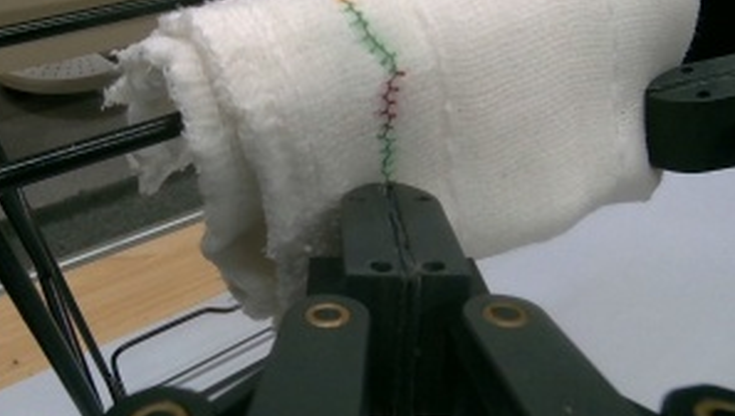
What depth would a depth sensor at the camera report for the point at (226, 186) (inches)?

3.8 inches.

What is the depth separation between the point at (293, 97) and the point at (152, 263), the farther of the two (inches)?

13.1 inches.

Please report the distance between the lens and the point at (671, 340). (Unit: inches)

15.7 inches.

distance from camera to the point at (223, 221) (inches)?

4.0 inches.

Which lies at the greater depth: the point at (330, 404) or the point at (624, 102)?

The point at (624, 102).

